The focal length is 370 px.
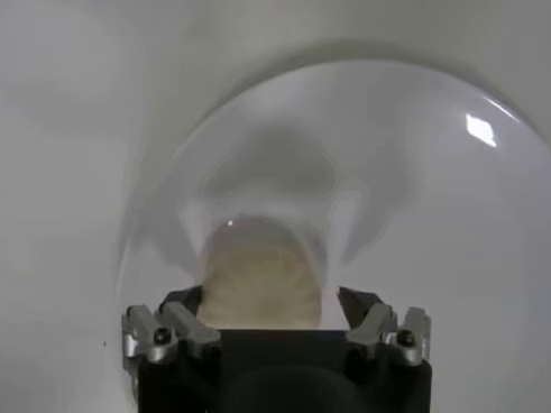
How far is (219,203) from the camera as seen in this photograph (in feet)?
0.78

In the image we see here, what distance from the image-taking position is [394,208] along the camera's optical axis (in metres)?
0.26

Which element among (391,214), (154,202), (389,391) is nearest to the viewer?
(389,391)

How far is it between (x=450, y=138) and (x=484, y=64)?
61mm

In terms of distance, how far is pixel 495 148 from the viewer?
0.846ft

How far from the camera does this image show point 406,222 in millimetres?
261

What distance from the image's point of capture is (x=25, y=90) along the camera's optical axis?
0.753 feet

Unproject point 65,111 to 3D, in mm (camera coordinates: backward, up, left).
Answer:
(-233, 62, 138)

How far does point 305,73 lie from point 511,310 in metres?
0.22

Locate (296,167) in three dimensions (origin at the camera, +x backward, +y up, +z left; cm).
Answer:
(-24.6, 2.6, -1.4)

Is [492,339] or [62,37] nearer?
[62,37]

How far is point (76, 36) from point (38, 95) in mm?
46

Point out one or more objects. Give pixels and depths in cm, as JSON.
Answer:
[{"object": "plate", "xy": [440, 168], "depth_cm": 25.9}, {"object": "baozi", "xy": [262, 269], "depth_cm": 24.4}]

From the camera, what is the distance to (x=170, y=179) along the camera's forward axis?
0.22m

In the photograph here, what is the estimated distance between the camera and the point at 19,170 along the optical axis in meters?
0.23

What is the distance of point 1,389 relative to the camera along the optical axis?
23.4cm

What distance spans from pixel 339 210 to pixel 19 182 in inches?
8.42

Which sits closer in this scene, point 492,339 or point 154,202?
point 154,202
